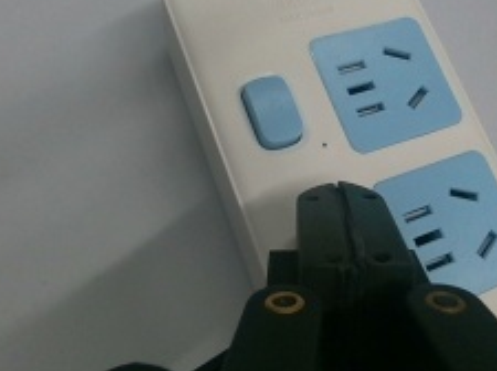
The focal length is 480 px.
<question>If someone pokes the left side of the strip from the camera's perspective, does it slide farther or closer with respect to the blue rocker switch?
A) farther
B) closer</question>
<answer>A)</answer>
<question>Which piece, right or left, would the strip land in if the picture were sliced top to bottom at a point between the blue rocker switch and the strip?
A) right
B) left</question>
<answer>A)</answer>
